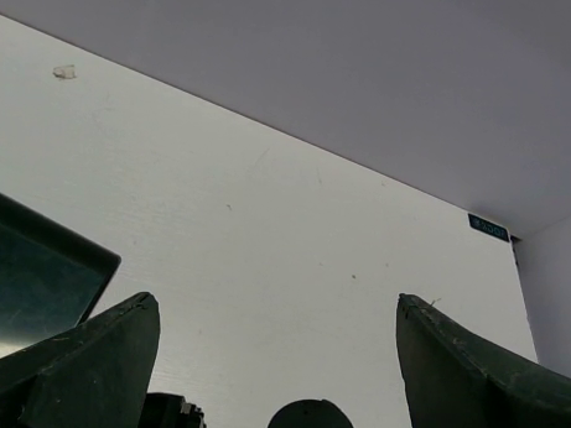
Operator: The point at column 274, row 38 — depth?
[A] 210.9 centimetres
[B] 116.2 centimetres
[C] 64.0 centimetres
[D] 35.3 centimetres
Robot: [C] 64.0 centimetres
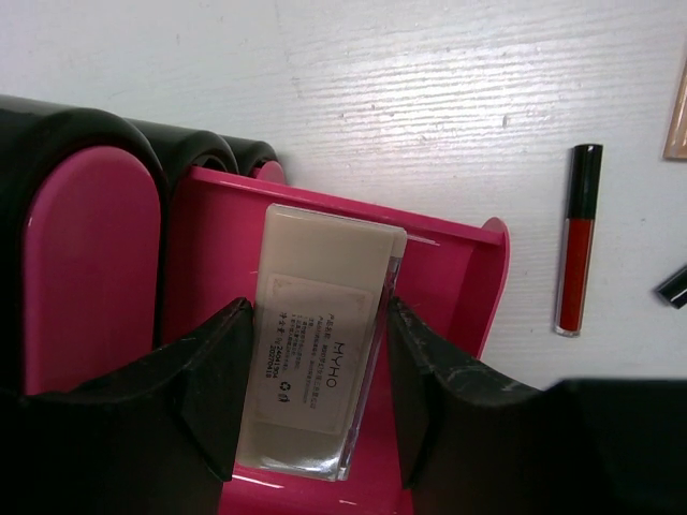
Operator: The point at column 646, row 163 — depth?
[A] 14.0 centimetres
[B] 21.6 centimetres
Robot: [B] 21.6 centimetres
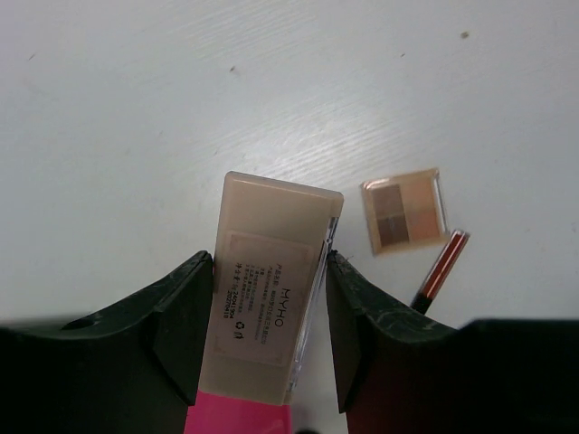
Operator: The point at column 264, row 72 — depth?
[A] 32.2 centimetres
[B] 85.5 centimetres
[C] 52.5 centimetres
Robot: [A] 32.2 centimetres
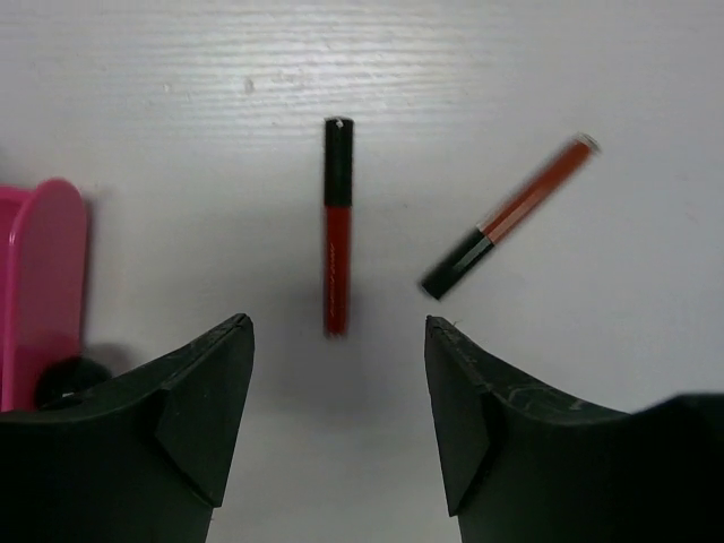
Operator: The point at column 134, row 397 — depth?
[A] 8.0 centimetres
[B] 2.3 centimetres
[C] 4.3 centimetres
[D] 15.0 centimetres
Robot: [A] 8.0 centimetres
